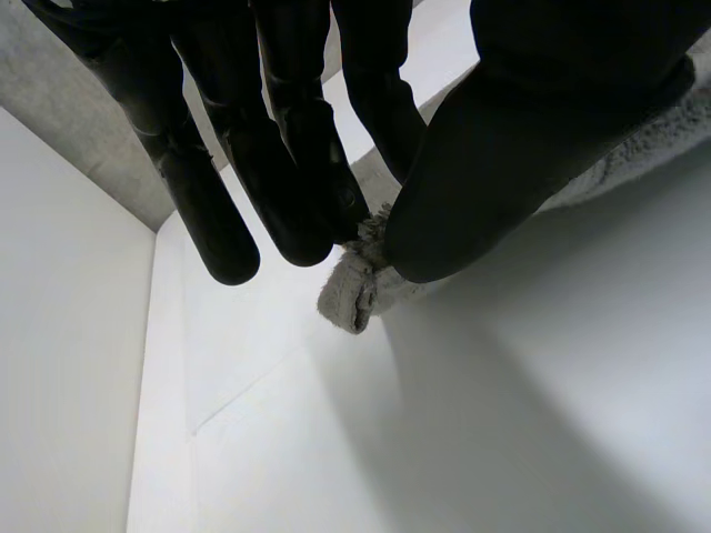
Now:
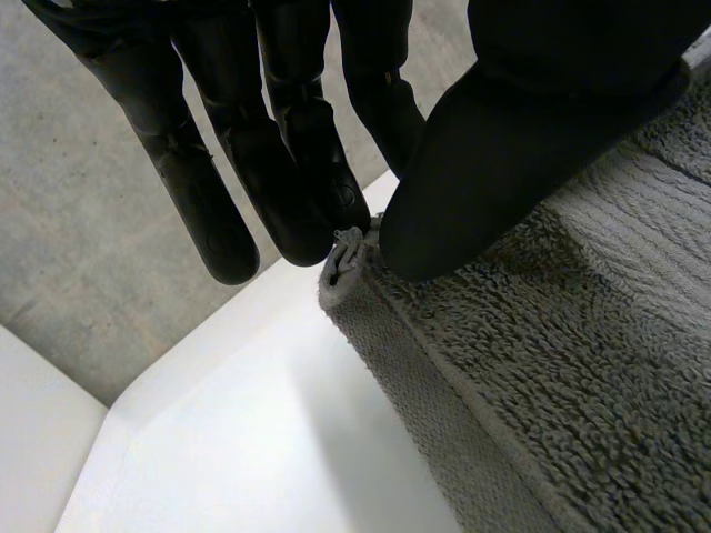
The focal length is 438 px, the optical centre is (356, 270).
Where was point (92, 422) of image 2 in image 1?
[147, 243]
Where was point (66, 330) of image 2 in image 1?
[123, 181]
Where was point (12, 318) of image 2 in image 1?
[89, 171]
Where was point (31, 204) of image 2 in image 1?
[95, 93]
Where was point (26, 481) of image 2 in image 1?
[129, 259]
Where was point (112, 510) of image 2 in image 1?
[186, 264]
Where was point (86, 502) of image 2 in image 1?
[165, 268]
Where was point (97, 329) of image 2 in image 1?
[143, 181]
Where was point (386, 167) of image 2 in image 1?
[337, 69]
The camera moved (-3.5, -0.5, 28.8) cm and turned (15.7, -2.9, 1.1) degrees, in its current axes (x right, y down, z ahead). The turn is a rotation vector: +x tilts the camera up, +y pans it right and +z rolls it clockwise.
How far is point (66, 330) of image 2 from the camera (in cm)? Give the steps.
Same point in image 1: (123, 181)
Lens distortion: small
Corrected for the turn = (123, 181) rotated by (-15.7, 2.9, -1.1) degrees = (154, 307)
Shift in x = 154 − 66 = 88 px
Pixels from centre = 154 − 356 = -202 px
Depth = (focal length × move right − pixels from centre × move ahead) / shift = (438 × (-3.5) − (-202) × 28.8) / 88 = (-1533 − (-5817.6)) / 88 = 4284.6 / 88 = 48.7 cm
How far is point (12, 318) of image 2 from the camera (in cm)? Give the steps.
Same point in image 1: (89, 171)
Lens distortion: small
Corrected for the turn = (89, 171) rotated by (-15.7, 2.9, -1.1) degrees = (123, 298)
Shift in x = 123 − 12 = 111 px
Pixels from centre = 123 − 356 = -233 px
Depth = (focal length × move right − pixels from centre × move ahead) / shift = (438 × (-3.5) − (-233) × 28.8) / 111 = (-1533 − (-6710.4)) / 111 = 5177.4 / 111 = 46.6 cm
